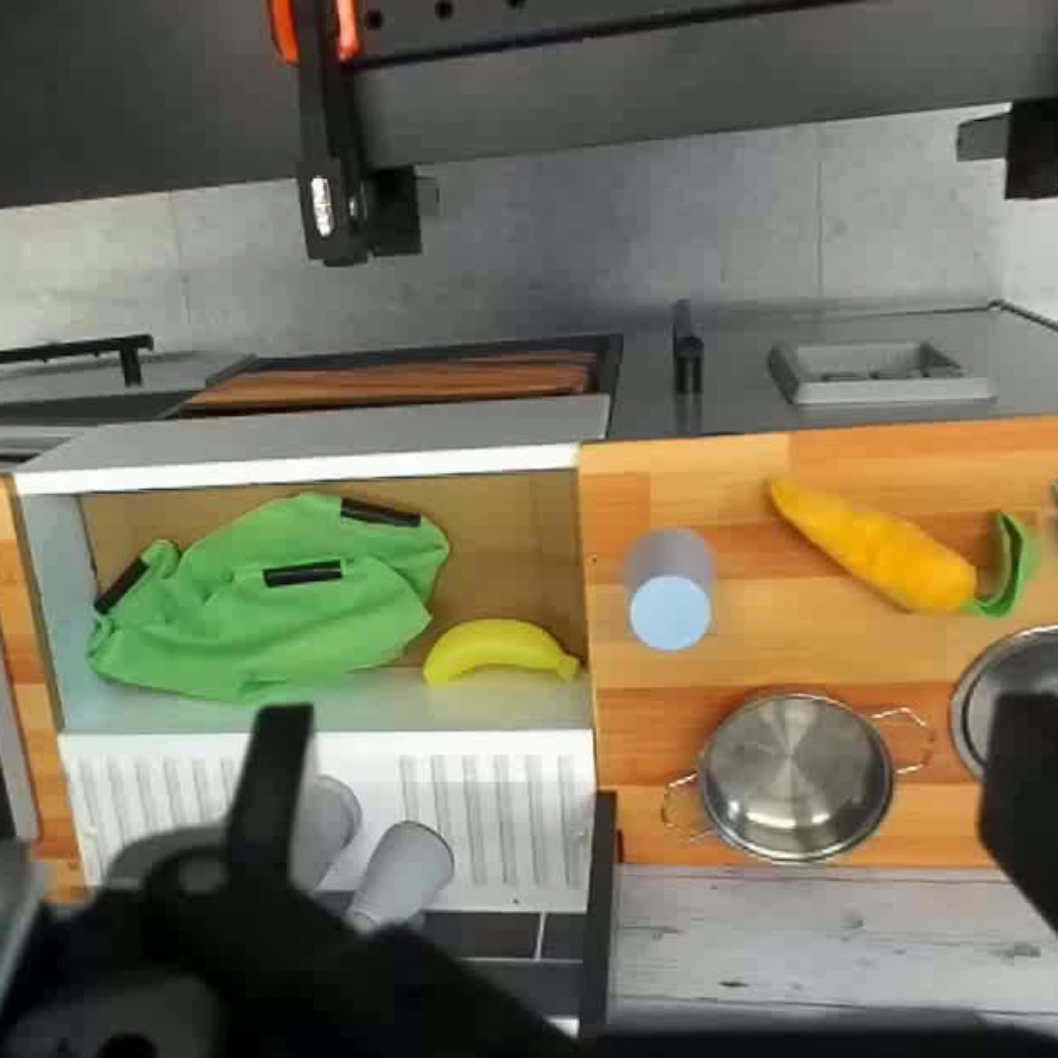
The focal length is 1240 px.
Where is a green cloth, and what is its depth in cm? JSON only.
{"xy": [272, 607], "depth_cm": 78.3}
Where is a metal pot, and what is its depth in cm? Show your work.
Pixel: (796, 779)
Endpoints: (783, 864), (809, 694)
Apparent size = √((809 − 783)² + (864 − 694)²) = 172 px
Real size ≈ 9.5 cm
Depth = focal length × real size ÷ apparent size = 1240 × 9.5 ÷ 172 = 68.5 cm
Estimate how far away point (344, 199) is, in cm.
46.3
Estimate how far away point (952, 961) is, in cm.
61.8
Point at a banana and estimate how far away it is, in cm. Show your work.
Pixel: (497, 651)
Endpoints: (427, 653), (564, 648)
Apparent size = √((564 − 427)² + (653 − 648)²) = 137 px
Real size ≈ 8.7 cm
Depth = focal length × real size ÷ apparent size = 1240 × 8.7 ÷ 137 = 78.7 cm
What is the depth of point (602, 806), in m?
0.707
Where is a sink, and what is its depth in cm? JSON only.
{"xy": [331, 438], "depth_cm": 74.9}
